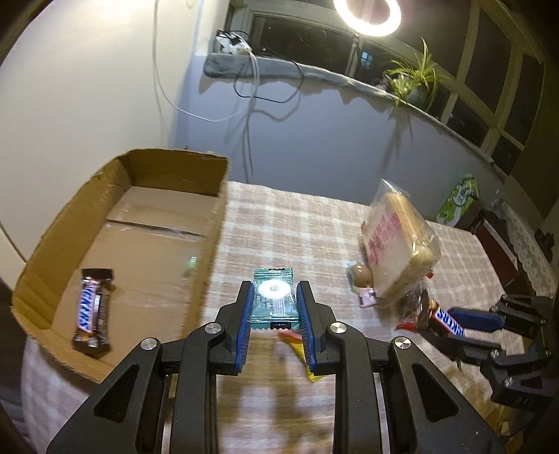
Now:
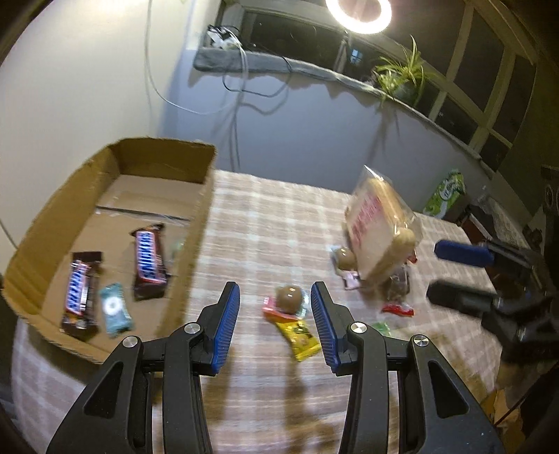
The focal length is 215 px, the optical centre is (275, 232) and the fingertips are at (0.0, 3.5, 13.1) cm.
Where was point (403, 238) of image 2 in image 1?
[421, 258]
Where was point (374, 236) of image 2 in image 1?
[391, 254]
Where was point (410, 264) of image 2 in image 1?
[426, 279]
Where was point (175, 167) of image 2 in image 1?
[187, 178]
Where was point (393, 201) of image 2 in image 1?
[411, 217]
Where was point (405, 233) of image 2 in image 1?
[423, 253]
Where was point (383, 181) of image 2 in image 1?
[401, 195]
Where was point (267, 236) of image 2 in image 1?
[282, 252]
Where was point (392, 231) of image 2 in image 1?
[411, 250]
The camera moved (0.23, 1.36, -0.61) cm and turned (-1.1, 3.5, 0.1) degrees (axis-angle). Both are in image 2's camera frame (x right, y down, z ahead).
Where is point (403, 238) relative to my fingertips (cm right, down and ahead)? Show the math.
Match in image 1: (421, 258)
Lens distortion: too large to triangulate
Depth by eye ≈ 17.3 cm
Right of the camera ≈ 11.8 cm
Down from the camera ≈ 0.6 cm
From the fingertips = (right, down, depth) - fingertips = (11.8, 0.6, 17.3) - (0.0, 3.5, 13.1) = (11.8, -2.9, 4.2) cm
Is that point where the fingertips would close? no
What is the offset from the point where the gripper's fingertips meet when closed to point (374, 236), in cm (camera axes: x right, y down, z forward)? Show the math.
Match in image 1: (391, 254)
Lens distortion: too large to triangulate
Depth by eye ≈ 20.8 cm
Right of the camera ≈ 10.3 cm
Down from the camera ≈ 0.5 cm
From the fingertips = (right, down, depth) - fingertips = (10.3, 0.5, 20.8) - (0.0, 3.5, 13.1) = (10.3, -3.0, 7.7) cm
Is that point where the fingertips would close? no
